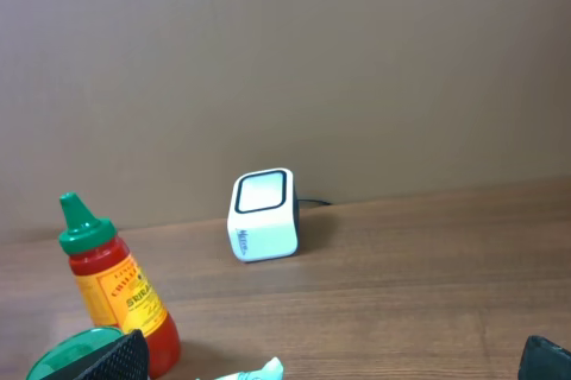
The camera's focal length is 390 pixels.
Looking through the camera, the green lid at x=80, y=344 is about 11 inches away.
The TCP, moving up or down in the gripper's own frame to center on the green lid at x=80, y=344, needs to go 5 inches down.
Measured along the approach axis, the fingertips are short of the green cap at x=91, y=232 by 8 inches.
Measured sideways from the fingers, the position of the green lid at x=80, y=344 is 7 inches left.
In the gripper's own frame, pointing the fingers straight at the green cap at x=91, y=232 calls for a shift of 8 inches left and 3 inches down.
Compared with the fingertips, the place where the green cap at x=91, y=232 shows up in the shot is higher.
